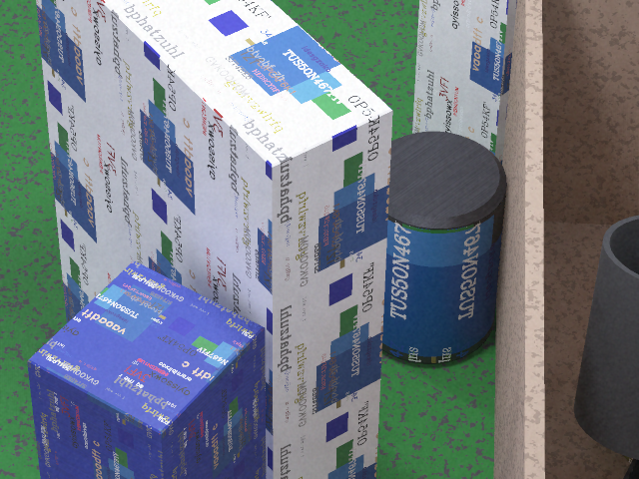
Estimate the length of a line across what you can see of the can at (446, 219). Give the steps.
Physical span ≈ 12.5 cm
Opposite edges: (440, 362), (450, 133)
Span in pixels = √((450 - 440)² + (362 - 133)²) = 229 px
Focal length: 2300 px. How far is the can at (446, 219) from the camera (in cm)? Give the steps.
Depth = focal length · physical span / span in pixels = 2300 · 12.5 / 229 = 125.5 cm
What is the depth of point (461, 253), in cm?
118.6
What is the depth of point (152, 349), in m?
0.993
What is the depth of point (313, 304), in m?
1.008
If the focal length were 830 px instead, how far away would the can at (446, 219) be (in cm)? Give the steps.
Depth = focal length · physical span / span in pixels = 830 · 12.5 / 229 = 45.3 cm
